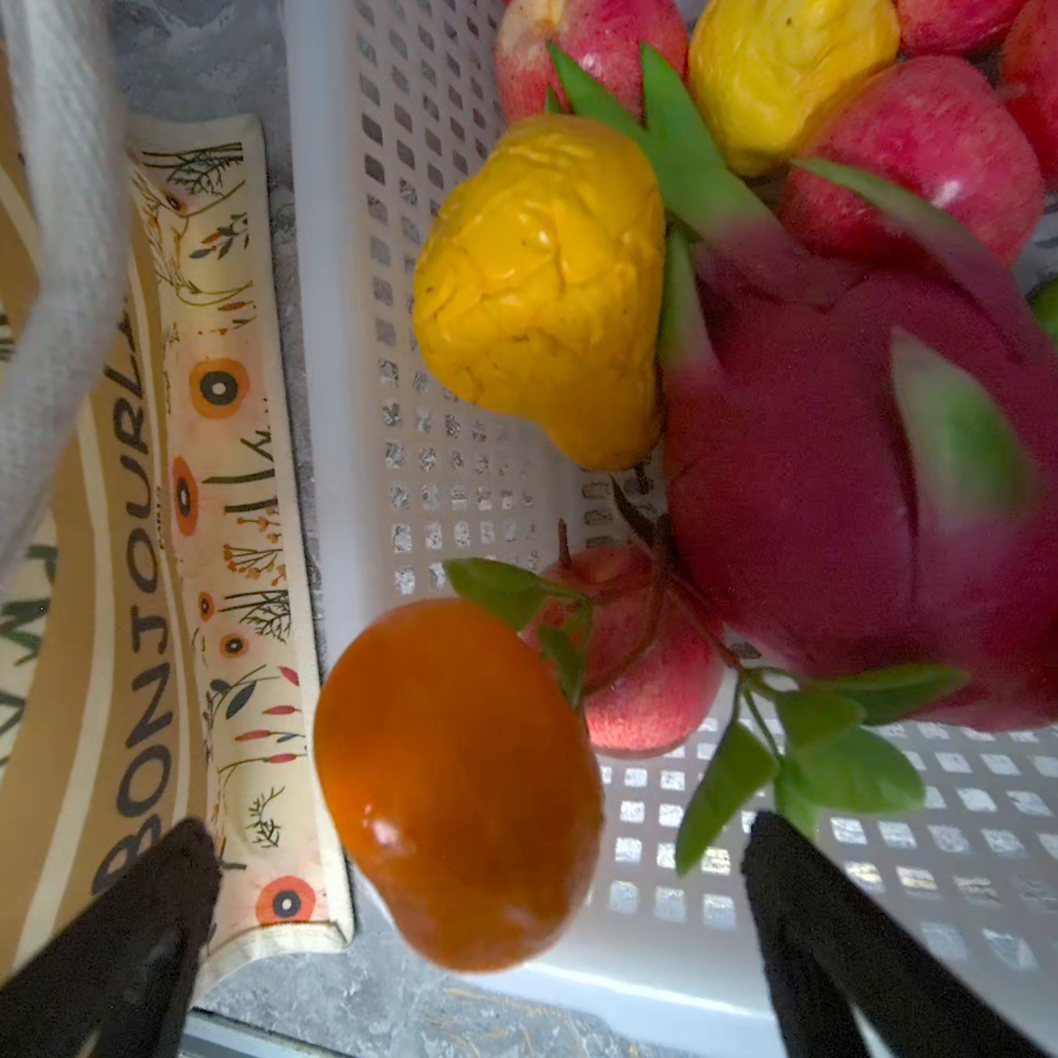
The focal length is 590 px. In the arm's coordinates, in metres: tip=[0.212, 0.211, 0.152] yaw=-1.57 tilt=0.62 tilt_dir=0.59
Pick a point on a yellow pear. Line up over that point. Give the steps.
Yellow pear: pixel (536, 294)
Spot straight below the gripper: (475, 851)
Error right in the picture ≈ 0.002 m
Error up in the picture ≈ 0.095 m
Picture right, in the arm's axes = (cos(yaw), sin(yaw)) = (cos(-1.57), sin(-1.57)) = (0.001, -1.000)
Picture up, in the arm's axes = (-sin(yaw), cos(yaw)) = (1.000, 0.001)
Move = error right × picture right + error up × picture up = 0.002 × (0.001, -1.000) + 0.095 × (1.000, 0.001) = (0.095, -0.002) m
New position = tip + move = (0.212, 0.211) + (0.095, -0.002) = (0.307, 0.209) m
Length of the move = √(0.095² + (-0.002)²) = 0.095 m
Lined up to begin with (within 0.02 m)? 0.095 ≥ 0.02, so no
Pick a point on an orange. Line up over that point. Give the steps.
Orange: pixel (452, 778)
Spot straight below the gripper: (475, 851)
Error right in the picture ≈ -0.004 m
Error up in the picture ≈ 0.010 m
Picture right, in the arm's axes = (cos(yaw), sin(yaw)) = (cos(-1.57), sin(-1.57)) = (0.001, -1.000)
Picture up, in the arm's axes = (-sin(yaw), cos(yaw)) = (1.000, 0.001)
Move = error right × picture right + error up × picture up = -0.004 × (0.001, -1.000) + 0.010 × (1.000, 0.001) = (0.010, 0.004) m
New position = tip + move = (0.212, 0.211) + (0.010, 0.004) = (0.222, 0.215) m
Length of the move = √(0.010² + 0.004²) = 0.011 m
Lined up to begin with (within 0.02 m)? 0.011 < 0.02, so yes
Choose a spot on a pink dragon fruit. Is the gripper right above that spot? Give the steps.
Pink dragon fruit: pixel (856, 495)
Spot straight below the gripper: (475, 851)
Error right in the picture ≈ 0.062 m
Error up in the picture ≈ 0.054 m
Picture right, in the arm's axes = (cos(yaw), sin(yaw)) = (cos(-1.57), sin(-1.57)) = (0.001, -1.000)
Picture up, in the arm's axes = (-sin(yaw), cos(yaw)) = (1.000, 0.001)
Move = error right × picture right + error up × picture up = 0.062 × (0.001, -1.000) + 0.054 × (1.000, 0.001) = (0.054, -0.062) m
New position = tip + move = (0.212, 0.211) + (0.054, -0.062) = (0.266, 0.149) m
Length of the move = √(0.054² + (-0.062)²) = 0.082 m
Lined up (within 0.02 m)? 0.082 ≥ 0.02, so no
